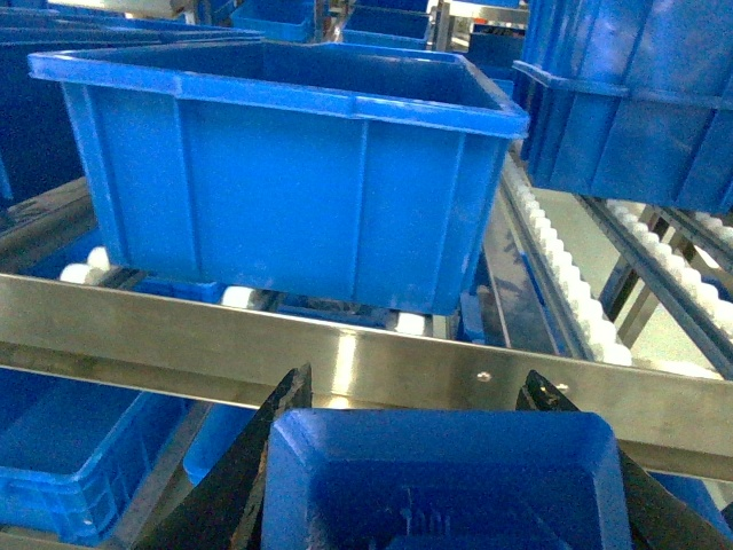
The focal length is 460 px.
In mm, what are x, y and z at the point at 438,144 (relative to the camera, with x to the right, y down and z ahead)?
(40, -94, 307)

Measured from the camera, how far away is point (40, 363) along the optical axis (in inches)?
14.46

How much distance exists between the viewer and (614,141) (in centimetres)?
69.3

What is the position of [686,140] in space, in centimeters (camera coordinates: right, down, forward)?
(45.1, -21.4, 67.4)

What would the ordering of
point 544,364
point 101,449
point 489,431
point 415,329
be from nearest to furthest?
point 489,431
point 544,364
point 415,329
point 101,449

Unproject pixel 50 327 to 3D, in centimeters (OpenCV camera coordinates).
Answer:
(-25.3, 3.2, 35.5)

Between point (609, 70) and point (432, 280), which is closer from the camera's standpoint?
point (432, 280)

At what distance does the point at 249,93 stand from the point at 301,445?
0.926 feet

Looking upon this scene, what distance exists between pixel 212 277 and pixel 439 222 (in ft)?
0.636

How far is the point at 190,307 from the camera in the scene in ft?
1.069

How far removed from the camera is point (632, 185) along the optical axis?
2.363 ft

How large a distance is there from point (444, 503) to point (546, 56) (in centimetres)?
82.6

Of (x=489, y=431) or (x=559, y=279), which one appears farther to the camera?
(x=559, y=279)

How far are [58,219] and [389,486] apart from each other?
50.6 centimetres

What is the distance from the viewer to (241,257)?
373 millimetres

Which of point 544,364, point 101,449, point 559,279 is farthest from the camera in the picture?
point 101,449

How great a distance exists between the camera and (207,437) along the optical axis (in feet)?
2.251

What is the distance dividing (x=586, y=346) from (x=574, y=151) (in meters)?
0.425

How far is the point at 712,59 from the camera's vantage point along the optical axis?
627mm

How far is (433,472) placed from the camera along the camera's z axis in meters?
0.061

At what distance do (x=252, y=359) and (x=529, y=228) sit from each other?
0.444m

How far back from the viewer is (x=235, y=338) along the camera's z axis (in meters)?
0.334

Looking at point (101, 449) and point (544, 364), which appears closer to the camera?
point (544, 364)
